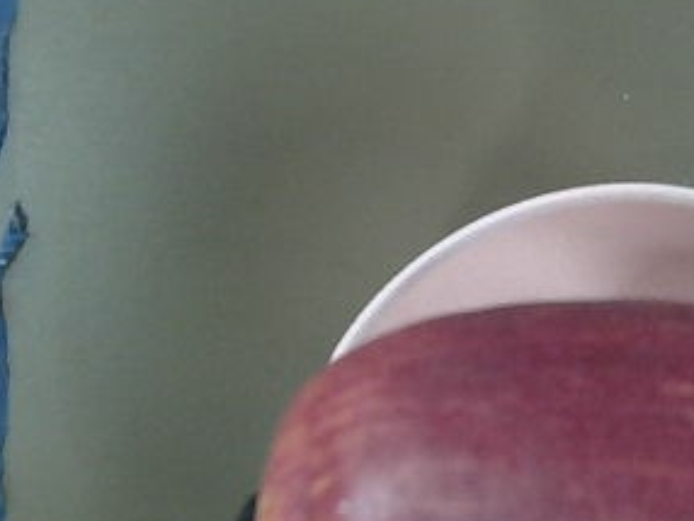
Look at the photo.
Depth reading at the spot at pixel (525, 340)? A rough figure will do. Roughly 12 centimeters
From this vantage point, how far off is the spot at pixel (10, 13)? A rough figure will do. Roughly 25 centimeters
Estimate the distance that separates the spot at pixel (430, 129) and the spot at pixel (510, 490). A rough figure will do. Roughly 15 centimeters
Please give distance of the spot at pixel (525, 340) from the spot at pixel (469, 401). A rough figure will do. Roughly 1 centimeter
